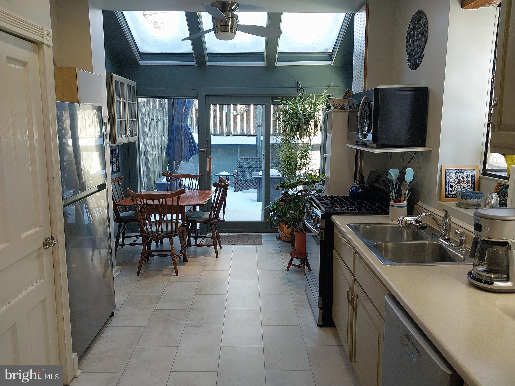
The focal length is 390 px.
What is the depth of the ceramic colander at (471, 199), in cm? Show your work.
Edges: (456, 195), (483, 197)
Real span ≈ 17.2 cm
Apparent span = sqrt((483 - 456)^2 + (197 - 195)^2) = 27 px
Depth = focal length * real span / apparent span = 390 * 17.2 / 27 = 248.4 cm
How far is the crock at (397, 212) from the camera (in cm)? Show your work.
Edges: (396, 202), (396, 221)
Real span ≈ 14.0 cm
Apparent span = 221 - 202 = 19 px
Depth = focal length * real span / apparent span = 390 * 14.0 / 19 = 287.4 cm
